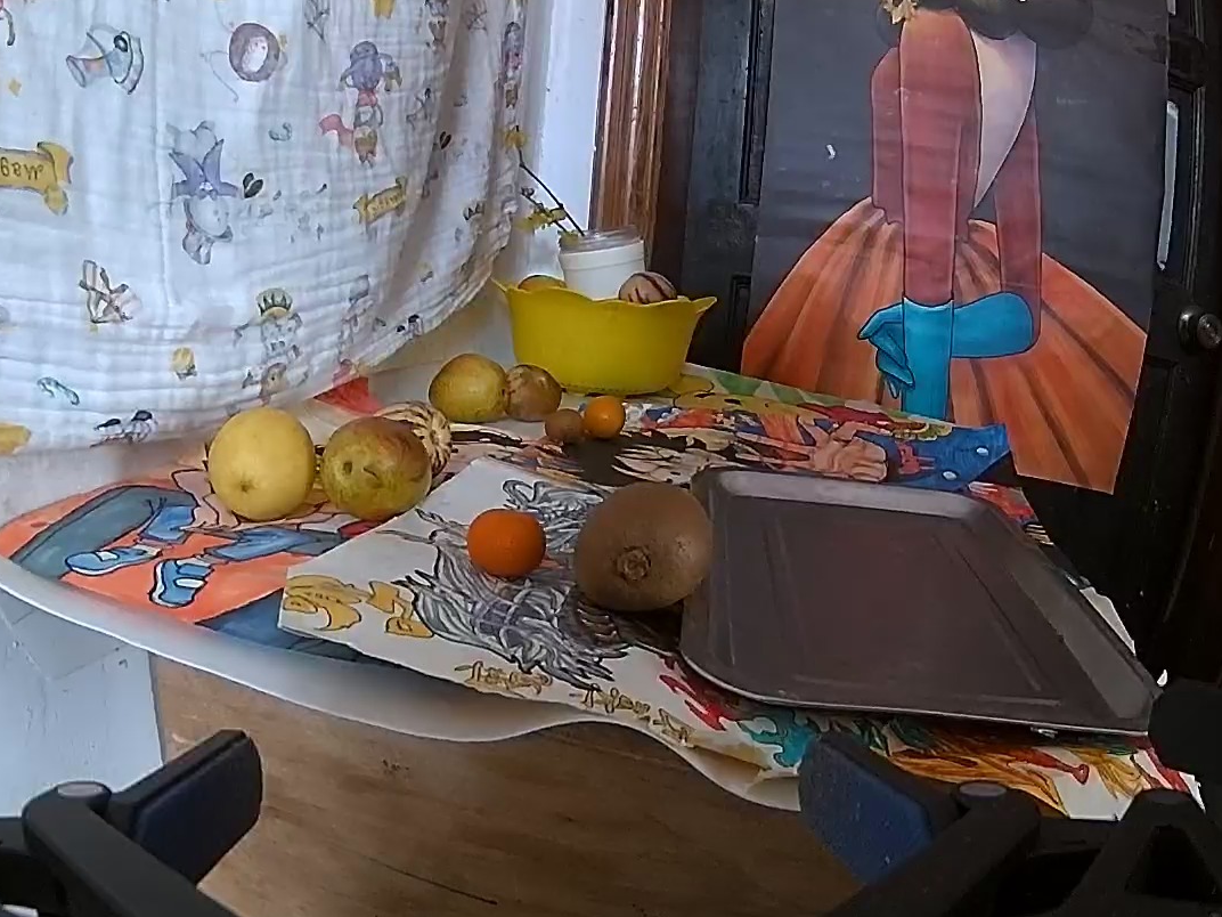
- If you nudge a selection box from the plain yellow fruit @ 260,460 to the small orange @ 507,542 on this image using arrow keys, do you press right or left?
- right
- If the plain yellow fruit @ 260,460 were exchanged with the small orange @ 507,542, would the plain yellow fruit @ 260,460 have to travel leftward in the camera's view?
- no
